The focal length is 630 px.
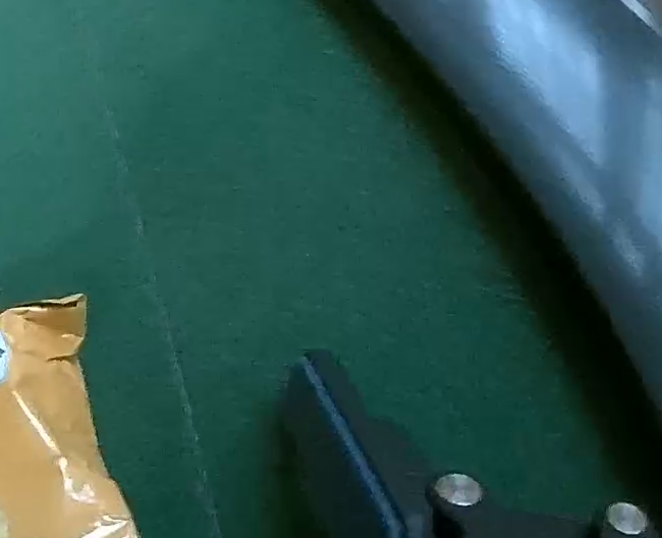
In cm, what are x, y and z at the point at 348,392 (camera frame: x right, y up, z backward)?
(0.4, -2.1, -10.6)

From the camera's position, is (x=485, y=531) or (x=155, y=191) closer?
(x=485, y=531)

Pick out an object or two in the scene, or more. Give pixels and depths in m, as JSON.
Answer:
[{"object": "yellow snack bag", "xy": [16, 482], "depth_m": 0.104}]

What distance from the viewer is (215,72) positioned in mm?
184

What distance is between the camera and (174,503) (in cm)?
12.6

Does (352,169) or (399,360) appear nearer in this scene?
(399,360)

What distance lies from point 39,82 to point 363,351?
0.531ft

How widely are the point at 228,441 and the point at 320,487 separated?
0.118ft

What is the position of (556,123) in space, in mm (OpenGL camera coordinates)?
(55, 31, -140)

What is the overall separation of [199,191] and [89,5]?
0.120 meters

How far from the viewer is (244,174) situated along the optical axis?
16.3 cm

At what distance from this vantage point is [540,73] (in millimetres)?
147

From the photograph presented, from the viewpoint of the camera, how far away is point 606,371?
11.8 centimetres

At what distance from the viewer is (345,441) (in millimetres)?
95

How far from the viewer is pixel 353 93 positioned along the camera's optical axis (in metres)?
0.167

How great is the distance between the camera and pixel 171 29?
0.659 feet

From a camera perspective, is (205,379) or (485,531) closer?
(485,531)
